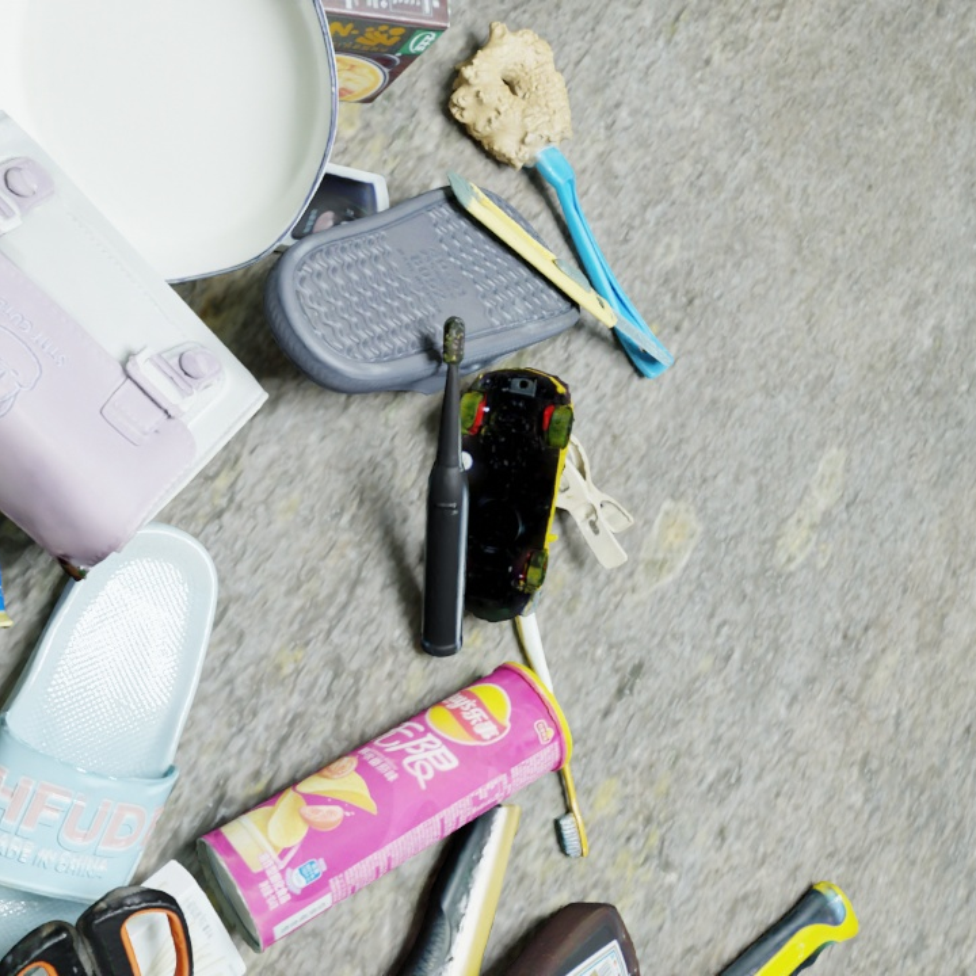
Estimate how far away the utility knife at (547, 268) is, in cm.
77.9
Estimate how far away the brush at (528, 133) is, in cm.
82.3
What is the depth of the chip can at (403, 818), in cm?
70.3
